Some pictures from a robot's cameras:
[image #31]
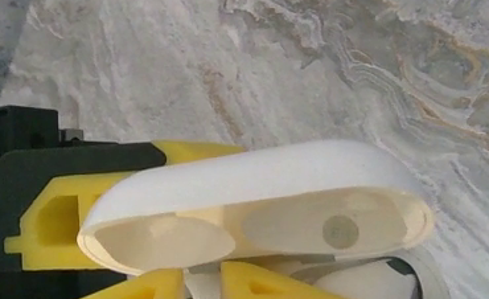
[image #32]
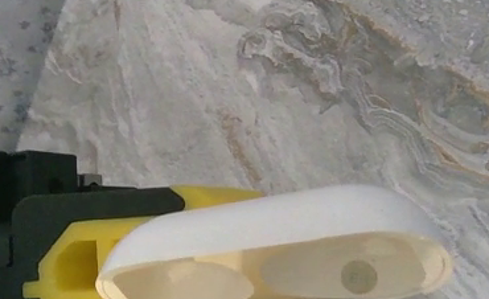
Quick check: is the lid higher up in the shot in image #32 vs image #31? no
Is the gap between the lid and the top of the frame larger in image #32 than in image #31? yes
